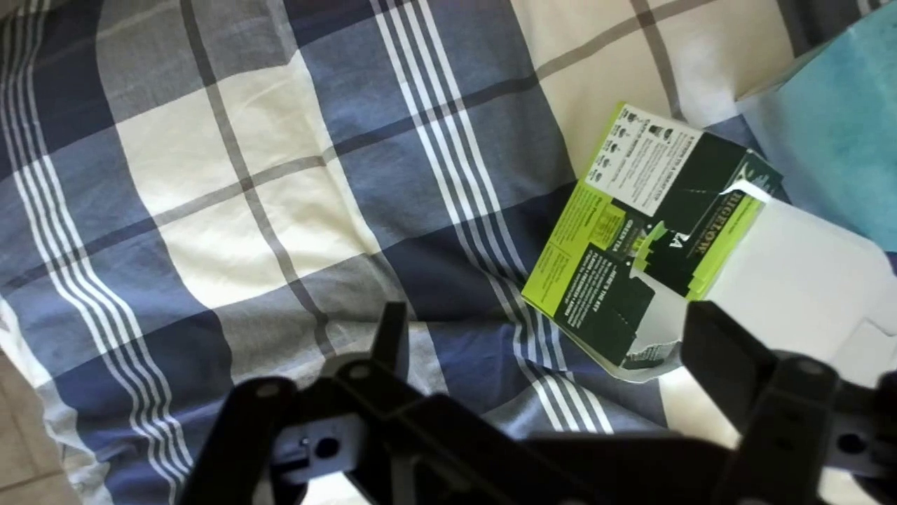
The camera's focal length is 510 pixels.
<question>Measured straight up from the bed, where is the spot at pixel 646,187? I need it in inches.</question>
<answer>About 3.2 in.</answer>
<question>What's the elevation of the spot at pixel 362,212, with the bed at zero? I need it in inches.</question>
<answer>About 0.0 in.</answer>
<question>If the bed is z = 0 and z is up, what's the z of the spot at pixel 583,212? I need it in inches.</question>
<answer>About 2.3 in.</answer>
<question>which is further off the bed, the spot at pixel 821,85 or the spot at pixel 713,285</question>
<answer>The spot at pixel 821,85.</answer>
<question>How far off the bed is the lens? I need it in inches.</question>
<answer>About 14.4 in.</answer>
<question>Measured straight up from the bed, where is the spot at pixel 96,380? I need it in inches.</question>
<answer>About 0.0 in.</answer>
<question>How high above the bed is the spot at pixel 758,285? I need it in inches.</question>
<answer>About 2.3 in.</answer>
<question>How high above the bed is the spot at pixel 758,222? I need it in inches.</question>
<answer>About 2.1 in.</answer>
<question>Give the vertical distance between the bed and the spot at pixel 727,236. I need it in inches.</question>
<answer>About 2.2 in.</answer>
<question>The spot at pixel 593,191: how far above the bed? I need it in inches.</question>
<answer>About 2.4 in.</answer>
